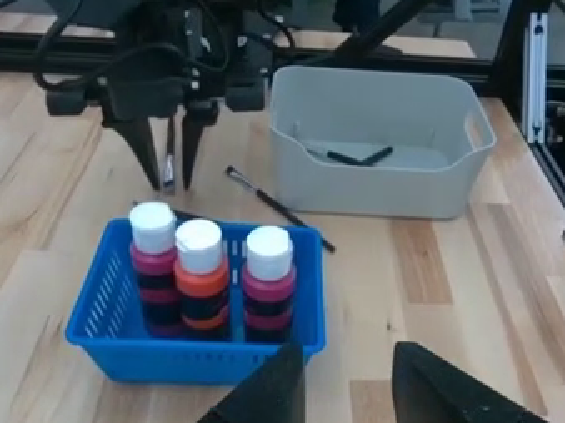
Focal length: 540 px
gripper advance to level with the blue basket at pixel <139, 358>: 19.5 centimetres
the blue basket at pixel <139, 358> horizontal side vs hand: left
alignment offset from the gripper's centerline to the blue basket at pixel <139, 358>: 11.3 centimetres left, 10.6 centimetres down
